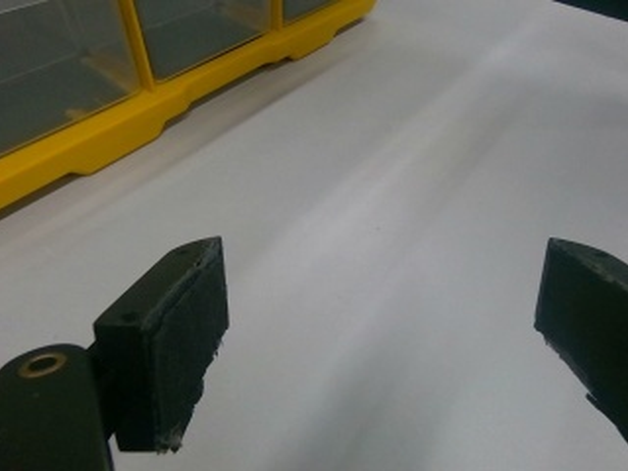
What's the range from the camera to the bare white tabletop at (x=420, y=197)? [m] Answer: 0.266
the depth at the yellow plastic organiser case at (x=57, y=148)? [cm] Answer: 24.6
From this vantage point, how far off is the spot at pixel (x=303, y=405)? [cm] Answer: 18.1
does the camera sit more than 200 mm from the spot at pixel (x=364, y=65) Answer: Yes
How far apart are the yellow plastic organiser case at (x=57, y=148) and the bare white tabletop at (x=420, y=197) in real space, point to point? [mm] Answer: 212
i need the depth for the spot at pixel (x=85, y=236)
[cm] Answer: 23.5
